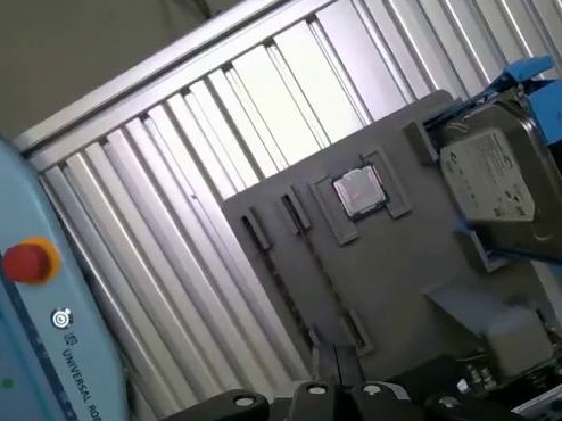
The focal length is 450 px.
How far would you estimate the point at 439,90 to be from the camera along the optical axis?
0.362 meters

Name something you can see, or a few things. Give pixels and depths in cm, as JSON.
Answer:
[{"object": "grey parts holder", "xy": [393, 287], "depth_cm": 36.4}]

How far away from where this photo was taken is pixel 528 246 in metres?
0.272

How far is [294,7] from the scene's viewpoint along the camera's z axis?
37.0cm

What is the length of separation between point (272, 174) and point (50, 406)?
0.848 feet

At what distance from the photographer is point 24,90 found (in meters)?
1.210

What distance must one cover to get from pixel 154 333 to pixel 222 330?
0.059m

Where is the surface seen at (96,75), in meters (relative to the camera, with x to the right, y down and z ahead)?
(-0.478, -0.348, 1.203)

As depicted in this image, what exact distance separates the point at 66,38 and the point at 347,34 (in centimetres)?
107.1

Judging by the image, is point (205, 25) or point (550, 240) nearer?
point (550, 240)

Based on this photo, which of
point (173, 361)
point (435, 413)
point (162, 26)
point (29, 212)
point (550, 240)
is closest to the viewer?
point (435, 413)

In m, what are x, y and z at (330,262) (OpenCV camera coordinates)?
(0.041, 0.043, 0.366)

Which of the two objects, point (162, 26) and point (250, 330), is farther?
point (162, 26)

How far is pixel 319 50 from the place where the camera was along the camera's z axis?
0.371 m

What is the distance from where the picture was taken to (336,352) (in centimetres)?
15.5

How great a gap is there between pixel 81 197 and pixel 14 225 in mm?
55

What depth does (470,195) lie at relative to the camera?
31.8 cm

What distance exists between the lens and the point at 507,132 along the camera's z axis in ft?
0.767
